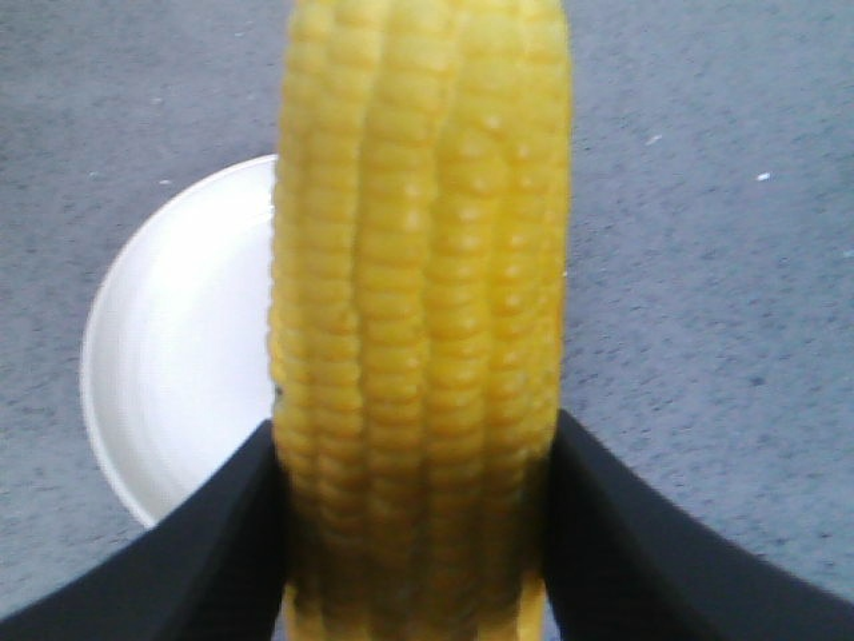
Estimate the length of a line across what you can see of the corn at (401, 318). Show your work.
Actual size ≈ 4.4 cm
Opposite edges: (269, 314), (561, 325)
Apparent size = √((561 - 269)² + (325 - 314)²) = 292 px
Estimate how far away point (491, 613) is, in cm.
10.1
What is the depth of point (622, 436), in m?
0.302
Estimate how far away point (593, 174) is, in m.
0.353
